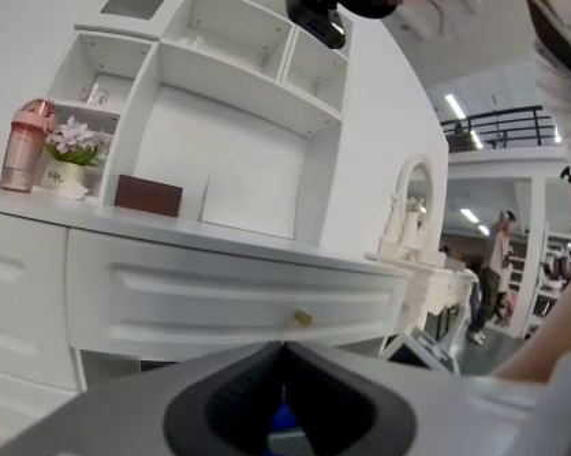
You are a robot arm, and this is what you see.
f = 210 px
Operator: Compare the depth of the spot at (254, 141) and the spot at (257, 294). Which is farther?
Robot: The spot at (254, 141).
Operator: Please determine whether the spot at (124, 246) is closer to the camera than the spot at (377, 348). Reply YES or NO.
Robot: YES.
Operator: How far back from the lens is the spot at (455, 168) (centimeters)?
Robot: About 332.1 centimeters.
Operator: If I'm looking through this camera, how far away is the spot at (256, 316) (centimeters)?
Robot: About 26.4 centimeters.
